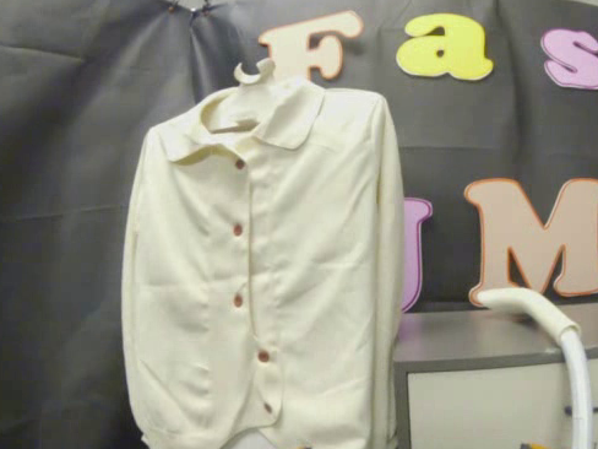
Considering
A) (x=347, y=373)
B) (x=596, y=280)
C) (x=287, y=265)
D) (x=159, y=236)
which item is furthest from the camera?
(x=596, y=280)

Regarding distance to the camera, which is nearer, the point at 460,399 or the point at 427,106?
the point at 460,399

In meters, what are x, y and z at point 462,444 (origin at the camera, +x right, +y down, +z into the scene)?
(0.180, 0.300, 0.380)

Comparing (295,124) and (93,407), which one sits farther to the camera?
(93,407)

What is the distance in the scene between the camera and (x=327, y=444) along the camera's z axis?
0.425 metres

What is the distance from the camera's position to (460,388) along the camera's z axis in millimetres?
389

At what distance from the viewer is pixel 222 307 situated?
519 millimetres

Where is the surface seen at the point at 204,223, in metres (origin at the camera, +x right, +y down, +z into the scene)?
(-0.135, -0.005, 0.558)

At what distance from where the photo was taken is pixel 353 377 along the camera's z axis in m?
0.448

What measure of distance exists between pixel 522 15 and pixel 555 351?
0.986 meters

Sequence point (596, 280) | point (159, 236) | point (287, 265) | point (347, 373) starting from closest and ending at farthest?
point (347, 373)
point (287, 265)
point (159, 236)
point (596, 280)

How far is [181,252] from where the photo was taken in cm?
55.9

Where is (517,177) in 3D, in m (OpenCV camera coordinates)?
(0.464, -0.134, 0.780)

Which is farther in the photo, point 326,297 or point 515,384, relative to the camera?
point 326,297

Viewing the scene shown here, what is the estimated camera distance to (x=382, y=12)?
90.5 cm

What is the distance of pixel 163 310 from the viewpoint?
21.53 inches

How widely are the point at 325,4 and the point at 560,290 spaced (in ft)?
3.373

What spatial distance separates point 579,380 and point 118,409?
77.1cm

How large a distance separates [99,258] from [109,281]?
55 millimetres

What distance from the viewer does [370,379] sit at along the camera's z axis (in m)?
0.451

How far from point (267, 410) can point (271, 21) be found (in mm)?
1022

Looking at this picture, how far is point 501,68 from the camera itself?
0.815m

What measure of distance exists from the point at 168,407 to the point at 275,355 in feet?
0.662
